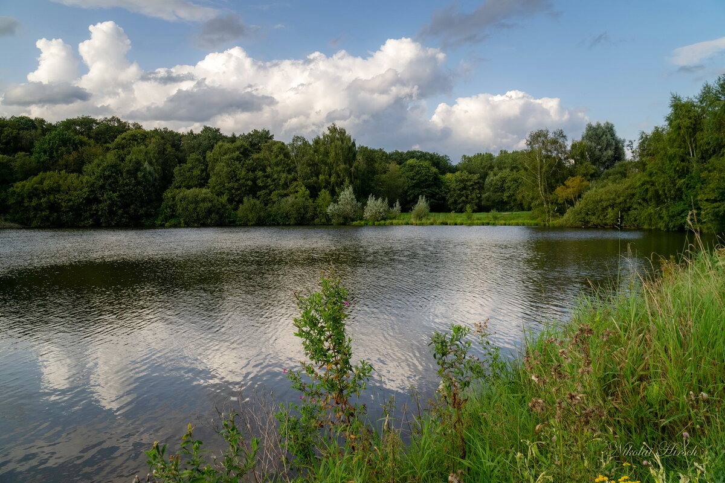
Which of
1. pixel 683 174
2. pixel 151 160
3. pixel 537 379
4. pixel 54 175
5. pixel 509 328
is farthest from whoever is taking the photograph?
pixel 151 160

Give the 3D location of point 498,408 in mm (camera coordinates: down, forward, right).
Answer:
(1985, 4941, 1619)

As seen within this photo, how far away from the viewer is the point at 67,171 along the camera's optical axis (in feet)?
226

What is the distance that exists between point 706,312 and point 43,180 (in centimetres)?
7626

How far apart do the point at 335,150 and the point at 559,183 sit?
34827 mm

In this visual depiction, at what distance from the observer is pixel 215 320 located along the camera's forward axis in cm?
1172

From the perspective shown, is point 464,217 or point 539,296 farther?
point 464,217

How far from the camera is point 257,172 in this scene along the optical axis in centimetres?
7562

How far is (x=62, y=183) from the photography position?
202ft

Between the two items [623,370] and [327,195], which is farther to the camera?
[327,195]

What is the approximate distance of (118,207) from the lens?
2562 inches

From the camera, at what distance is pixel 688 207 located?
3694cm

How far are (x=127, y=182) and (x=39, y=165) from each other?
15.5 meters

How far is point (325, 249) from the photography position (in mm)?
29906

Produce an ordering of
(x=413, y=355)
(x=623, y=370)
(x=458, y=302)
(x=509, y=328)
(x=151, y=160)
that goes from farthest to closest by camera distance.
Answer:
(x=151, y=160) → (x=458, y=302) → (x=509, y=328) → (x=413, y=355) → (x=623, y=370)

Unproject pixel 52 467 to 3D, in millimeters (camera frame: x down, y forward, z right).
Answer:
(2804, 5168, -3855)

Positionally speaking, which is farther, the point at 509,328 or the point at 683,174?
the point at 683,174

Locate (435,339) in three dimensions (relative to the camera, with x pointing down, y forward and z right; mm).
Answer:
(1141, 4863, 858)

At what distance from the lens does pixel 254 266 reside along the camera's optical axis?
2169 cm

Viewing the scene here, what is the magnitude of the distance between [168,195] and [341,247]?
50.5 m

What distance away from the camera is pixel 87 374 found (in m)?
7.94

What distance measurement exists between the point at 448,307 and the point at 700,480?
31.8 feet

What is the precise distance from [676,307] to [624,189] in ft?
164
